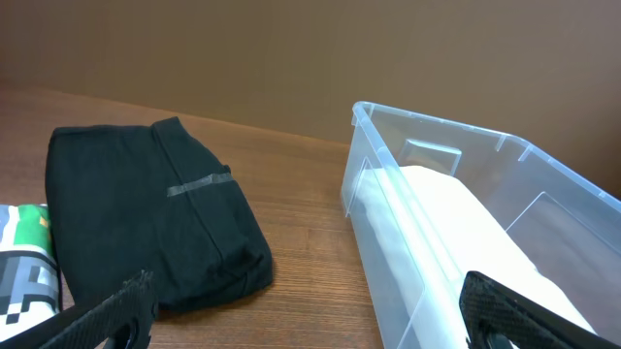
(1) Which way must you shift to be aligned with the container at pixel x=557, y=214: left or right?
Solution: right
(2) Estimate how far the black garment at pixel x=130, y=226 sits to the left or right of the gripper tips. (Unit: cm) Use signs: + is right.
Solution: -15.8
(3) How far forward must the end effector still travel before its fingertips come level with the black garment in cm?
Solution: 15.5
(4) Would the gripper still be short of the container after advancing 10 cm in the direction it points? Answer yes or no.
Solution: yes
